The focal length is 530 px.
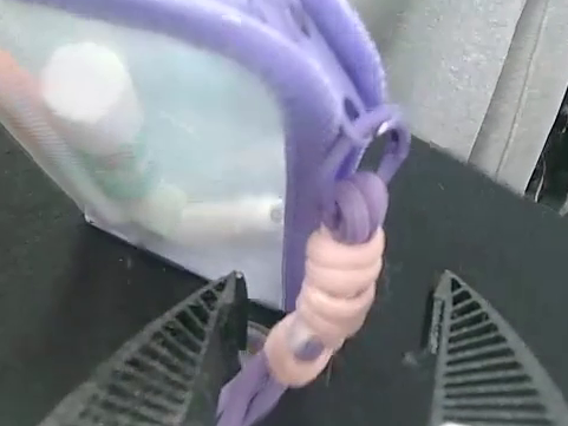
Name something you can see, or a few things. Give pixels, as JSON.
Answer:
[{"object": "grey curtain", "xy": [475, 27]}]

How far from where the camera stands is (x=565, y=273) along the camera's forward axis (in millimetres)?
306

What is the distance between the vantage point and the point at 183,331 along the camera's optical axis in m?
0.107

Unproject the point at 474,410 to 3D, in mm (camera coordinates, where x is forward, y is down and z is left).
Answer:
(85, 31, -30)

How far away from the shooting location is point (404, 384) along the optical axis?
0.244 meters

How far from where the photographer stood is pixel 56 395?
0.693 feet

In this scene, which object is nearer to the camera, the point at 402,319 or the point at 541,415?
the point at 541,415

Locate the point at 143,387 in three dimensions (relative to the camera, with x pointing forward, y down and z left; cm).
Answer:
(9.2, 2.9, 2.4)

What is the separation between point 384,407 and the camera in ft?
0.771

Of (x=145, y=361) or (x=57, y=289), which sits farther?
(x=57, y=289)

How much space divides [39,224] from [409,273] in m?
0.186

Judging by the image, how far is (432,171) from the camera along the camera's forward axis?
0.338 meters

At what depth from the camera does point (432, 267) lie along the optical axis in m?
0.290

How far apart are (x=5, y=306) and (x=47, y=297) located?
1.6cm

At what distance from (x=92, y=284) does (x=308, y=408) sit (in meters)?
0.109

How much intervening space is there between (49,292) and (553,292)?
0.843 feet

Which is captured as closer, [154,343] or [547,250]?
[154,343]

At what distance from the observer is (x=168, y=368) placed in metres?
0.097
